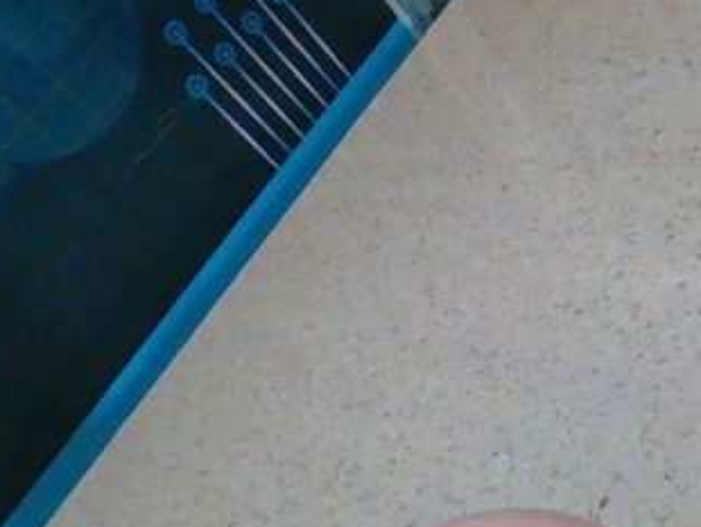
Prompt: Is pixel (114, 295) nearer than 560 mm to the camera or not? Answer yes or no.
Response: No

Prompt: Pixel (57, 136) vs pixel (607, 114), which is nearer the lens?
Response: Pixel (607, 114)

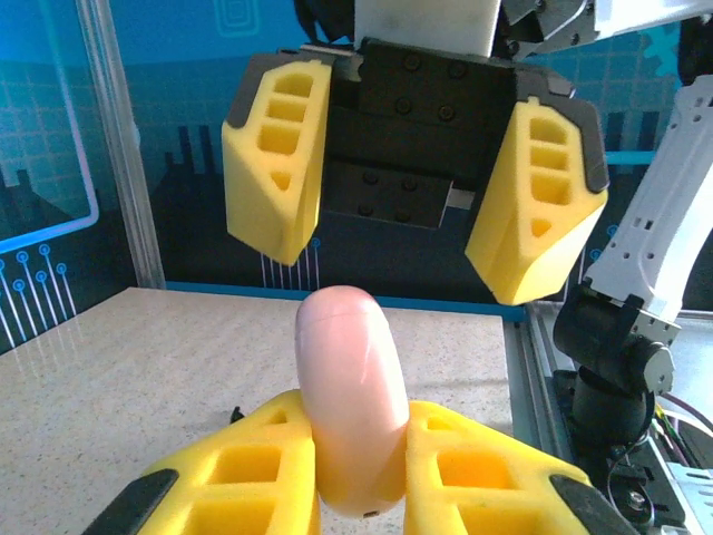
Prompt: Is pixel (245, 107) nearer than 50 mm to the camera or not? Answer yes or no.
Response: No

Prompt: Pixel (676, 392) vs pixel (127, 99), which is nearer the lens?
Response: Pixel (676, 392)

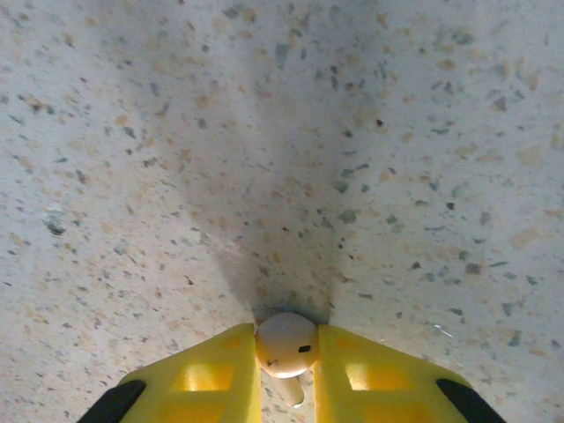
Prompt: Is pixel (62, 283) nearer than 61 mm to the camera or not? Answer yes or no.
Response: No

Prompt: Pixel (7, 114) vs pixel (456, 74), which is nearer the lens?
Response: Pixel (456, 74)

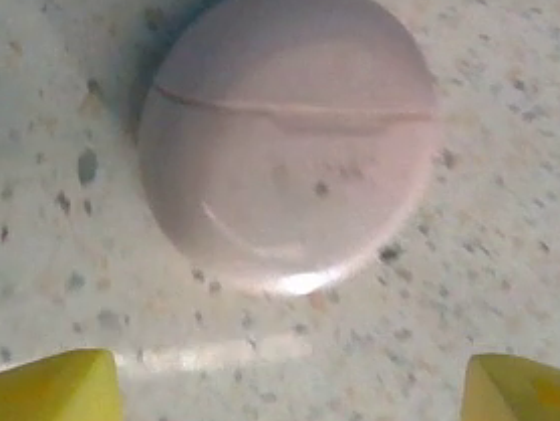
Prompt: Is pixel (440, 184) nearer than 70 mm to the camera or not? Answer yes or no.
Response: No

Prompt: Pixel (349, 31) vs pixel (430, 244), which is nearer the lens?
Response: Pixel (349, 31)

